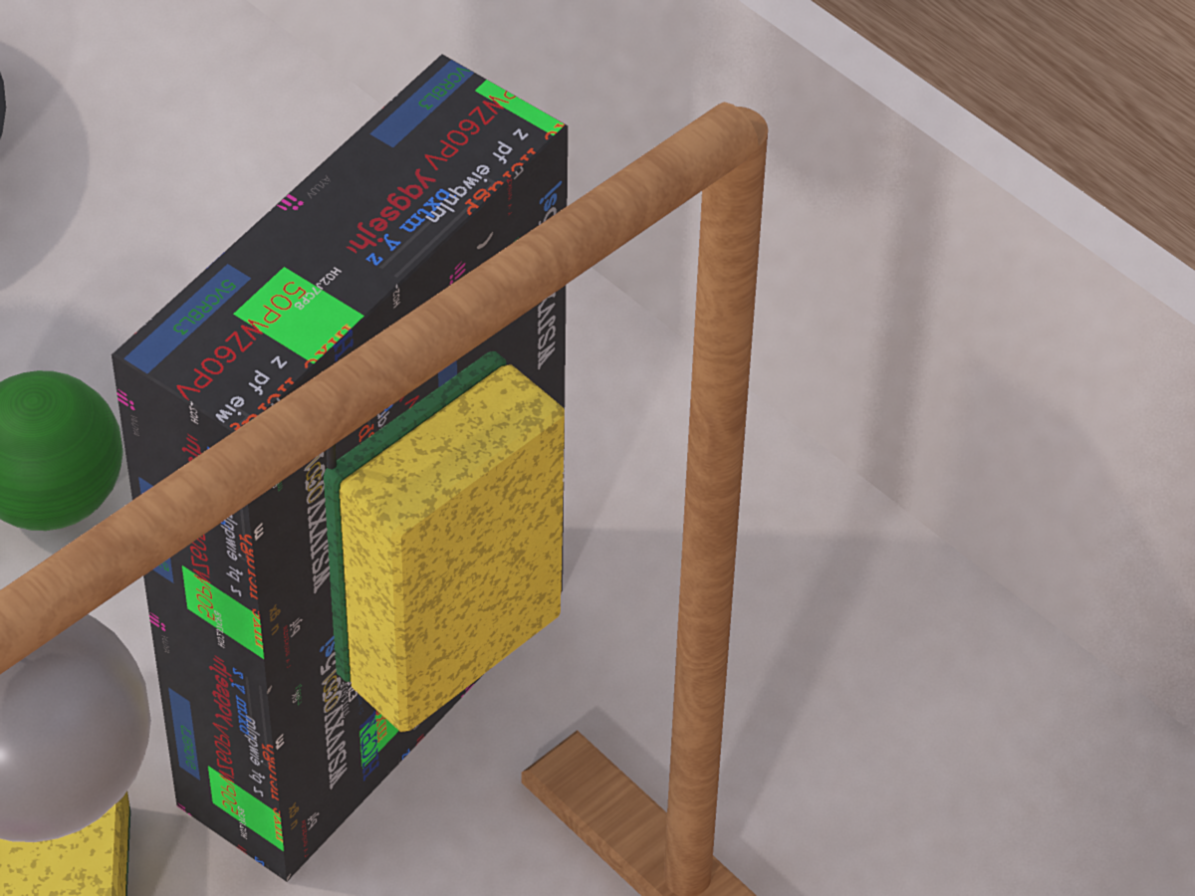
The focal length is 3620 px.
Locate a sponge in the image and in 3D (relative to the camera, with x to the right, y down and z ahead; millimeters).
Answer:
(446, 540), at (-43, 26, 1033)

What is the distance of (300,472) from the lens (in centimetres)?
124.2

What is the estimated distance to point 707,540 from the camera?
121.7 centimetres

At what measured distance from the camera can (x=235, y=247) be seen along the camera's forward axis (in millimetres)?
1241

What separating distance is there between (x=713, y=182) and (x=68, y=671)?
9.51 inches

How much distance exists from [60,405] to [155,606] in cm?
18.1

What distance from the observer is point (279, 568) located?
126.7 centimetres

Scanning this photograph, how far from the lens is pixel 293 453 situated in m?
0.99

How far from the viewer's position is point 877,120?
1381mm

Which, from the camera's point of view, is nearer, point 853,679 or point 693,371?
point 693,371

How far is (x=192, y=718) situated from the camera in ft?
4.49

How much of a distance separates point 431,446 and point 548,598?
3.70 inches

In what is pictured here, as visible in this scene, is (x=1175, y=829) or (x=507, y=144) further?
(x=1175, y=829)

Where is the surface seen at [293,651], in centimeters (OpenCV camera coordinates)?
(-11.0, 7.4, 131.2)

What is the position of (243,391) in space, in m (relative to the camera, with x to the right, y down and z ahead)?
(-0.118, -0.019, 1.203)

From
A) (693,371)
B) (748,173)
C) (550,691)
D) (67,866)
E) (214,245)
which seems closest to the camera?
(748,173)

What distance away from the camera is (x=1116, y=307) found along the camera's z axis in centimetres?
133.6

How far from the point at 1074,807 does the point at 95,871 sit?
0.39m
